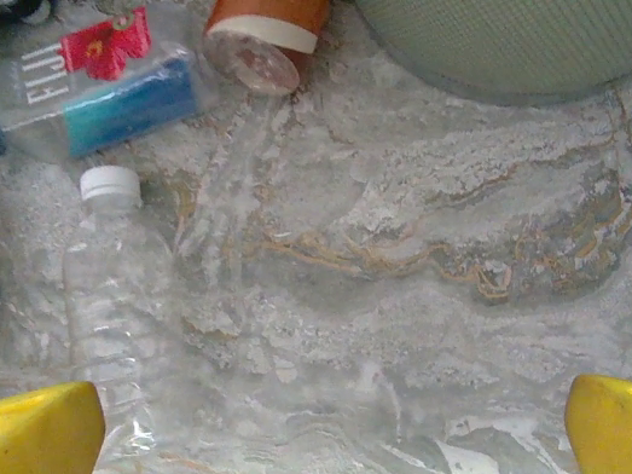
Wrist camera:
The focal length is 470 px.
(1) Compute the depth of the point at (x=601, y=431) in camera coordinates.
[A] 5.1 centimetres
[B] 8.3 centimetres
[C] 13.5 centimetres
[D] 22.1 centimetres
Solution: B
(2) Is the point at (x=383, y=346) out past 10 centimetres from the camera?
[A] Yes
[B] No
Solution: A
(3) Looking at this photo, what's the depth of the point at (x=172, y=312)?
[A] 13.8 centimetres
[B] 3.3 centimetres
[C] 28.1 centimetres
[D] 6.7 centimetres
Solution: C
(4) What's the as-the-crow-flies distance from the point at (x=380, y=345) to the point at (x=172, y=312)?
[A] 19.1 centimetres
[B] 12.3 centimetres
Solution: B
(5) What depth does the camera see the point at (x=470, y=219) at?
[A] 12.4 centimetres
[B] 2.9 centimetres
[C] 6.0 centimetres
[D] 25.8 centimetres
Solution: D
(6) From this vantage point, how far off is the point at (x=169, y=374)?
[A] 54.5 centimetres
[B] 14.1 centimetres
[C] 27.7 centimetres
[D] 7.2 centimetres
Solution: C
